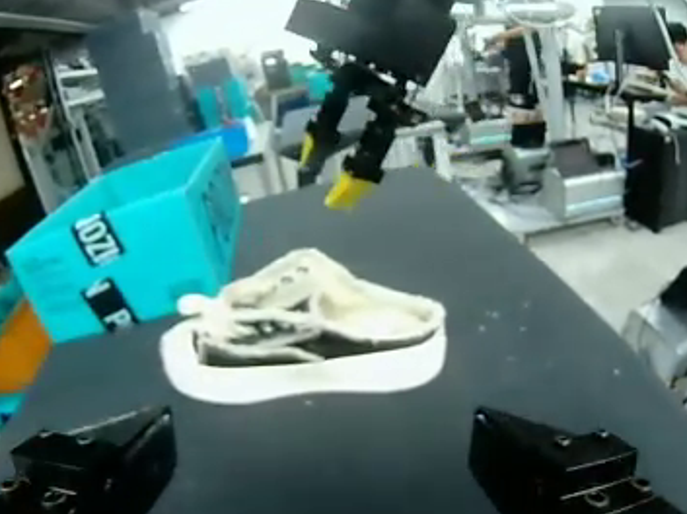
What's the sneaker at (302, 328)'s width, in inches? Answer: Roughly 4.9 inches
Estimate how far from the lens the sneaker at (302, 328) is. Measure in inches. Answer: Roughly 12.1 inches
